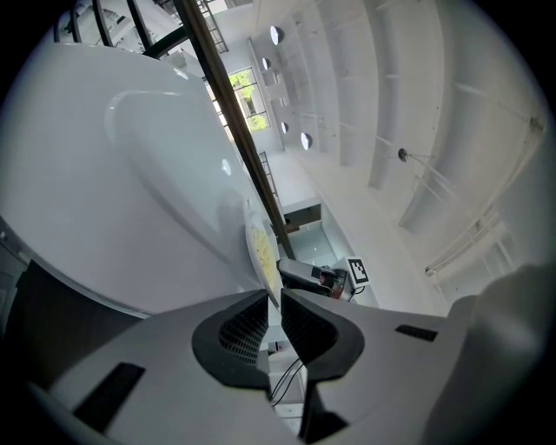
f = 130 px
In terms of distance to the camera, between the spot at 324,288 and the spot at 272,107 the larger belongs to the spot at 272,107.
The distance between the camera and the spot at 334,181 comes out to 3.95 metres.
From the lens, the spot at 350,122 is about 2.77 metres away.
